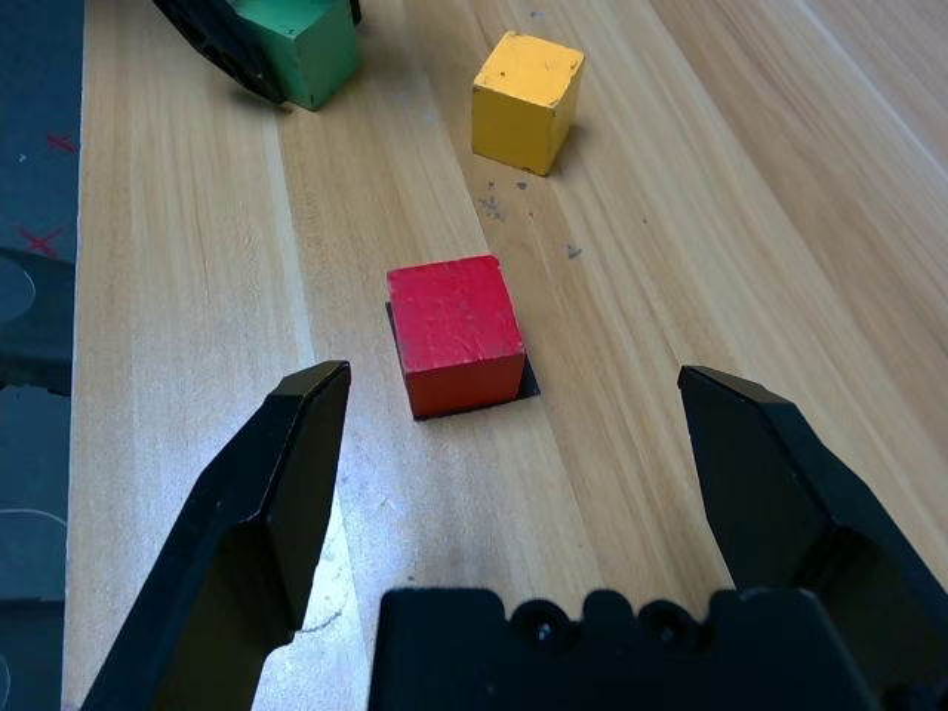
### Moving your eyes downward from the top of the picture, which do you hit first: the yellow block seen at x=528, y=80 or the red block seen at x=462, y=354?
The yellow block.

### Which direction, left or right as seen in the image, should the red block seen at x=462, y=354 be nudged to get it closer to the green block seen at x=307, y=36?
Left.

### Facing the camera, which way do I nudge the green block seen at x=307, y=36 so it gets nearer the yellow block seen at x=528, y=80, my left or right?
Left.

